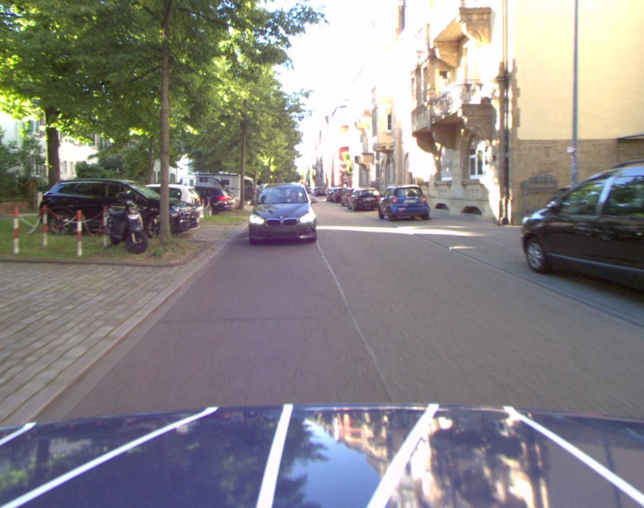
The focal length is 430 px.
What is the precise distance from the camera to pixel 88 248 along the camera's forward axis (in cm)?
973

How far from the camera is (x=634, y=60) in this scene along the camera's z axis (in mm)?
15086

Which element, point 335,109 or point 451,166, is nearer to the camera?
point 451,166

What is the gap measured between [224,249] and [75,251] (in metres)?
3.49

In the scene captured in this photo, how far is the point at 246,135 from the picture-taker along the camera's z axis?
23.0m

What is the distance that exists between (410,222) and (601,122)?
25.4 feet

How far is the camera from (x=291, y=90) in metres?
22.4

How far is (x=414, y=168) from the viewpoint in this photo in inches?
1074

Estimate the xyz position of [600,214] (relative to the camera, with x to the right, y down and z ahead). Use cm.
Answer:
(366, -56, 600)

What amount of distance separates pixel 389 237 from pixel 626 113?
966 centimetres

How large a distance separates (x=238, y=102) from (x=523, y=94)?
12380 millimetres

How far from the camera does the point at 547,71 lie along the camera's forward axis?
48.9ft

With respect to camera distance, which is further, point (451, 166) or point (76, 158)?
point (76, 158)

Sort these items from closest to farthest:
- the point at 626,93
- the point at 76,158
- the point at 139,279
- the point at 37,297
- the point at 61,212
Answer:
the point at 37,297 → the point at 139,279 → the point at 61,212 → the point at 626,93 → the point at 76,158

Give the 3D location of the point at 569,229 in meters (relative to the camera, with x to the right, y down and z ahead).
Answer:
(3.66, -0.40, 6.76)

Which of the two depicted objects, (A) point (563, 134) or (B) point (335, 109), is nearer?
(A) point (563, 134)

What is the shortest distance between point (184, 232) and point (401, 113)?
2250 cm

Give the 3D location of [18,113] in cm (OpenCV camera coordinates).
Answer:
(-1364, -624, 1751)

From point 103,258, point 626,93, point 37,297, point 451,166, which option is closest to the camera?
point 37,297

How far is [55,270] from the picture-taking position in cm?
763

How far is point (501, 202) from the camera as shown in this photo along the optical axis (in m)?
15.9

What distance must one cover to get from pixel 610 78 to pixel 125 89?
52.2ft

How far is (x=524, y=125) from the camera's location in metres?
15.2
